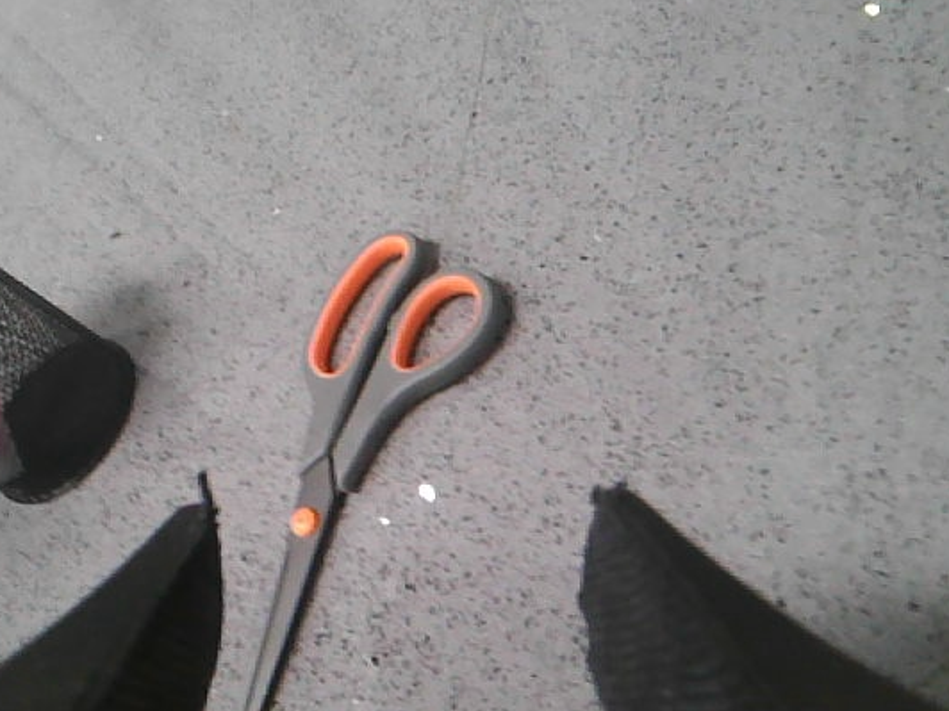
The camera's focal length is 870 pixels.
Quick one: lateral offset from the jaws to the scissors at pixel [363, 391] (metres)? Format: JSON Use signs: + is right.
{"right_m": -0.015}

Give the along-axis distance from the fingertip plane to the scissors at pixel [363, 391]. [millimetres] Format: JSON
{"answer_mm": 195}

